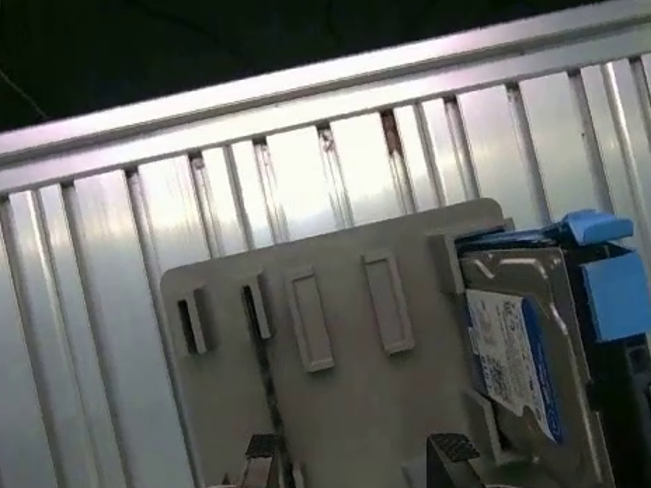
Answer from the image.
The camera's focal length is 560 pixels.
Operator: Looking at this photo, what's the depth of the surface at column 56, row 302?
Robot: 0.334 m
Operator: At which pixel can you see any holder, and how far away, in meters? Write "unknown" for anything that's not in the picture.
Robot: column 338, row 376, 0.328 m
